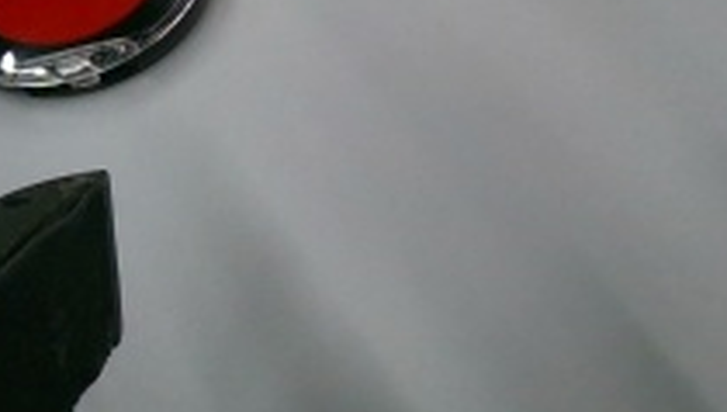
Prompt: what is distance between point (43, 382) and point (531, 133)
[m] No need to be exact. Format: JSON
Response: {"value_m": 0.10}

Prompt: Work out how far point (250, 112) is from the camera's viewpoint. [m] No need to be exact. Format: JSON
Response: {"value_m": 0.15}

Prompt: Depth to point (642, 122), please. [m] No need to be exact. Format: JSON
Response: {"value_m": 0.14}

